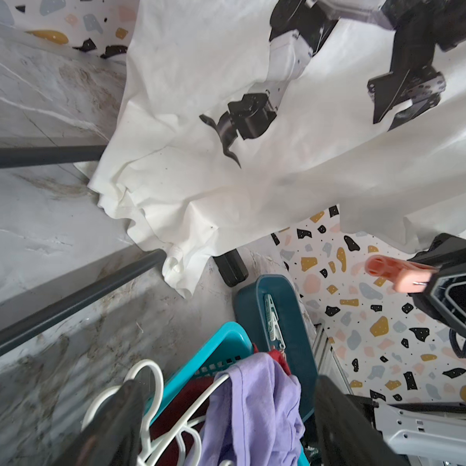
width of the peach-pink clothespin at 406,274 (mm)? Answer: 19 millimeters
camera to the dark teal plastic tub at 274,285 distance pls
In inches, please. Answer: 22.8 inches
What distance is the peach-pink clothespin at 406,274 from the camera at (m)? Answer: 0.164 meters
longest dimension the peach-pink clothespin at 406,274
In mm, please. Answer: 40 millimeters
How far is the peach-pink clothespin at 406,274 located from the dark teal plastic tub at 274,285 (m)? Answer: 0.421 meters
